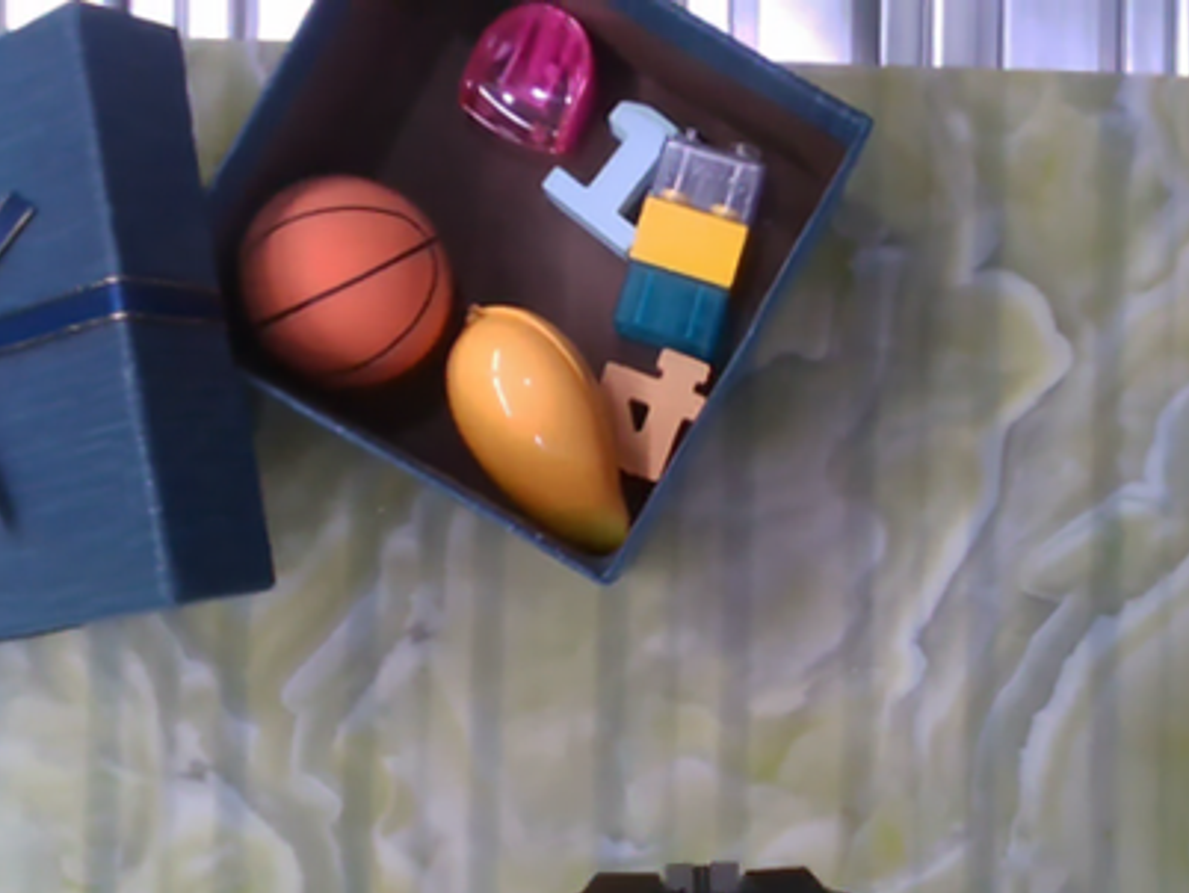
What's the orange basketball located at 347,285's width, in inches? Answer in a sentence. Side to side, the width of the orange basketball located at 347,285 is about 2.3 inches.
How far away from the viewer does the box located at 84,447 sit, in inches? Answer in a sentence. Relative to the camera, the box located at 84,447 sits at a depth of 13.3 inches.
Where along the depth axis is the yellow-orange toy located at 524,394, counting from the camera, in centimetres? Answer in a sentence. The z-distance from the camera to the yellow-orange toy located at 524,394 is 39.3 centimetres.
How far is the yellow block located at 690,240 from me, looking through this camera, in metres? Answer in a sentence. The yellow block located at 690,240 is at a depth of 0.400 metres.
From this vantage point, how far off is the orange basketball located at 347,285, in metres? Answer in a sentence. The distance between the lens and the orange basketball located at 347,285 is 0.370 metres.
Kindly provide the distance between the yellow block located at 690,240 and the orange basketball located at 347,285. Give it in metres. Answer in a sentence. The distance from the yellow block located at 690,240 to the orange basketball located at 347,285 is 0.101 metres.
